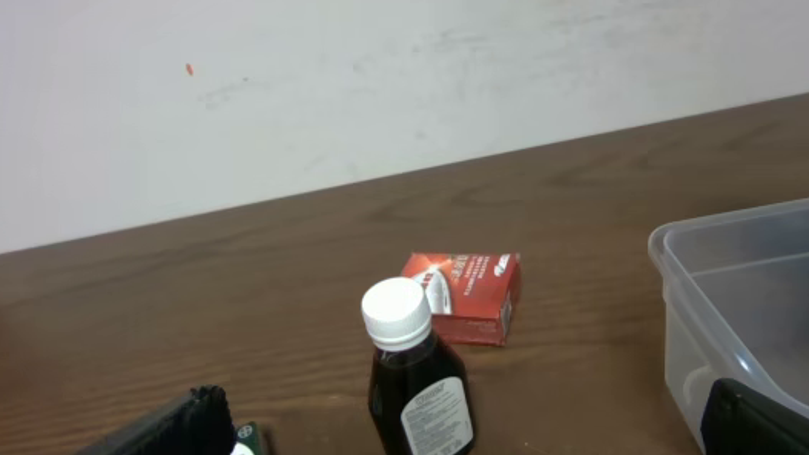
- the white cap sideways distance from gripper: Left by 0.03 m.
- gripper lateral delta to the red box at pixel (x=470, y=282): Right by 0.01 m.
- end effector to the white cap axial: 0.11 m.
- distance camera to the red box: 0.35 m.
